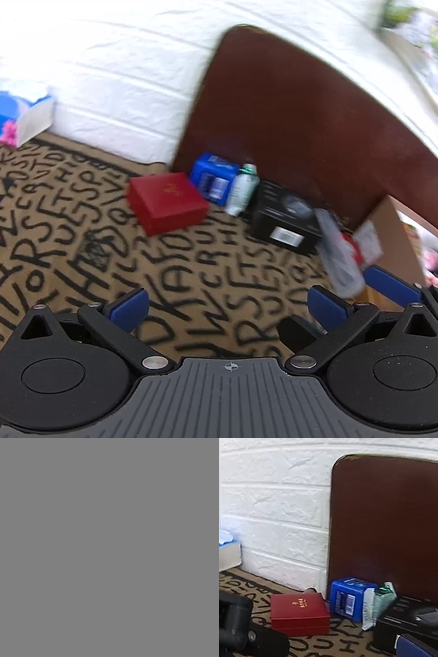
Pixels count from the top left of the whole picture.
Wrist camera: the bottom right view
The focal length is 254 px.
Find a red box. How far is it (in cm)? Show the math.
Pixel: (300, 614)
Endpoints: (270, 614), (329, 613)
Size in pixels = sqrt((329 - 270)**2 + (614 - 613)**2) = 59 px
True size ~ 8.1 cm
Depth = focal length * true size / size in pixels = 254 * 8.1 / 59 = 34.9 cm
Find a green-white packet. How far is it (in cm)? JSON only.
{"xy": [378, 603], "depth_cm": 36.0}
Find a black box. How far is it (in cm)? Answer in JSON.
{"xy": [417, 627], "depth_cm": 29.3}
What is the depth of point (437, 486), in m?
0.305
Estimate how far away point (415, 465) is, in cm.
31.2
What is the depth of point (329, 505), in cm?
41.6
